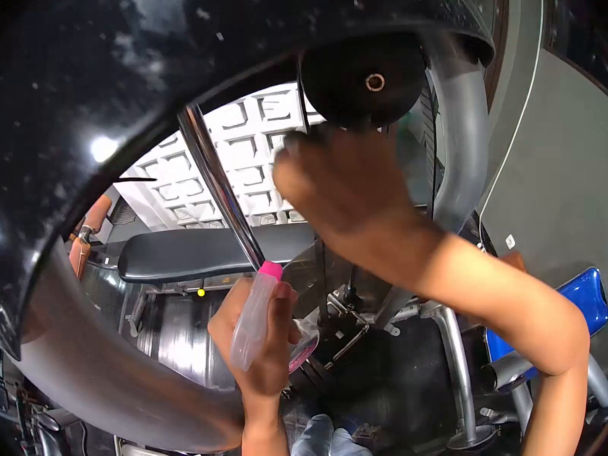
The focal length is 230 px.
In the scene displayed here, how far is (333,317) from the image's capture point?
0.726 m

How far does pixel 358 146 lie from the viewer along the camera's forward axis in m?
0.122

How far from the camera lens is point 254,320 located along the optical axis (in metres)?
0.158

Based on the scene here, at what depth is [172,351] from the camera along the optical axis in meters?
1.163

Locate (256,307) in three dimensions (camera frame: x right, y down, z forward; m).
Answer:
(-0.035, 0.058, 0.162)

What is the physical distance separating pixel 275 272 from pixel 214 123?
107.8 cm

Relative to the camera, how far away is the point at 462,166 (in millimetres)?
329

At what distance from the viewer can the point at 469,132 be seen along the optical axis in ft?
0.931

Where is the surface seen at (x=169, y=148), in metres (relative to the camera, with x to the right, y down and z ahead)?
(-0.753, -0.450, 1.102)

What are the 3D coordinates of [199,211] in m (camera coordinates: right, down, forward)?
(-0.726, -0.122, 1.517)

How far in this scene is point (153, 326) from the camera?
128.7cm

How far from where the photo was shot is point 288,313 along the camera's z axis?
165mm

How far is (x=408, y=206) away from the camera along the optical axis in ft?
0.427
